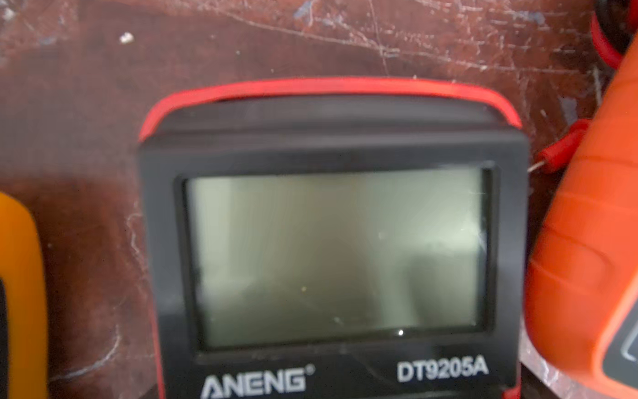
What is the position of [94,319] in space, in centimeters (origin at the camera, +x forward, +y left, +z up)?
(10.2, 6.8, -3.4)

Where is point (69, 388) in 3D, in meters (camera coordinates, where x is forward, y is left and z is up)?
(0.104, 0.077, -0.055)

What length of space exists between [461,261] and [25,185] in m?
0.120

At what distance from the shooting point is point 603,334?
56 mm

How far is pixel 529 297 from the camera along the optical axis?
71 mm

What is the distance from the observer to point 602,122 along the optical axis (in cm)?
6.5

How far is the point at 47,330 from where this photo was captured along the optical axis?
96 mm

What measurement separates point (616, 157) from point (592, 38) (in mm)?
42

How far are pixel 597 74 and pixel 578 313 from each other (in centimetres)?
7.5

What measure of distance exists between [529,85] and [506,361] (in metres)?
0.076

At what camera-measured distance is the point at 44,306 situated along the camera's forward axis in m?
0.094

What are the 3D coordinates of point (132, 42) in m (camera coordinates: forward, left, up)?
(0.093, 0.052, 0.041)

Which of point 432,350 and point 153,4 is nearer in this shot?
point 432,350

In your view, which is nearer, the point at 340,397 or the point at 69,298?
the point at 340,397

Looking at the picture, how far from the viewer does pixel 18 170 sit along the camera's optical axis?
9.7cm

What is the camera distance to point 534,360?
0.327ft

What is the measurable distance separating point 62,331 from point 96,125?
2.36 inches

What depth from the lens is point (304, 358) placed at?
2.49 inches

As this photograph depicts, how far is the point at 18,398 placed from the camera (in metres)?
0.085

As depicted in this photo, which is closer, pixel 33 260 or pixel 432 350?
pixel 432 350
